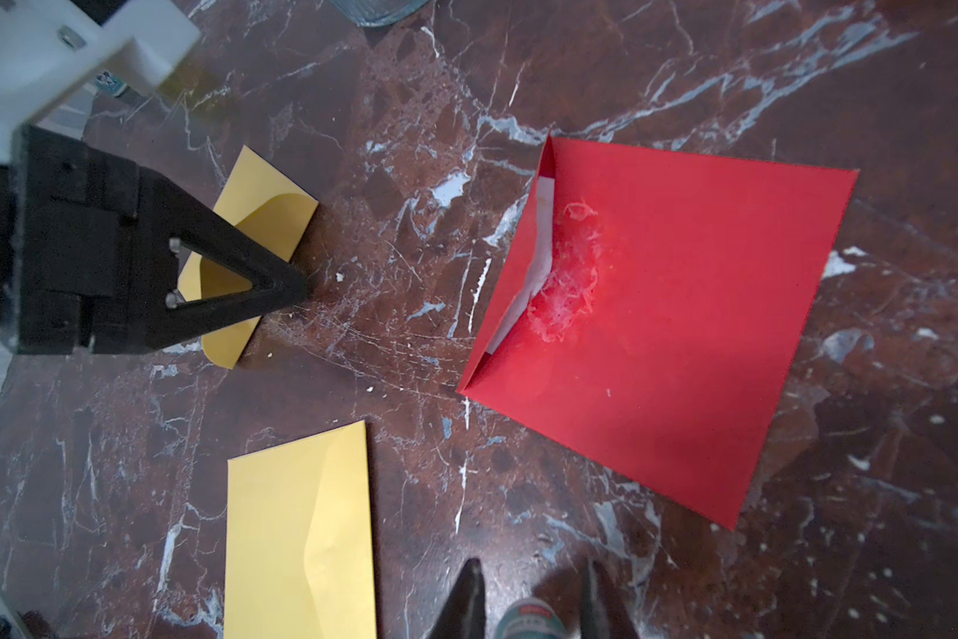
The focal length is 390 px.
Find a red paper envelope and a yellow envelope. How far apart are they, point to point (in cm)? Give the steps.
Red paper envelope: pixel (653, 294), depth: about 14.0 cm
Yellow envelope: pixel (301, 602), depth: about 18.7 cm
Gap across the image: about 20.1 cm
Depth gap = 18.7 - 14.0 = 4.7 cm
Straight-line distance = sqrt(gap across the image^2 + depth gap^2) = sqrt(20.1^2 + 4.7^2) = 20.6 cm
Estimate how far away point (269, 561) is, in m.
0.201
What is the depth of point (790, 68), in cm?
13.6
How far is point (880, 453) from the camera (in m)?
0.109
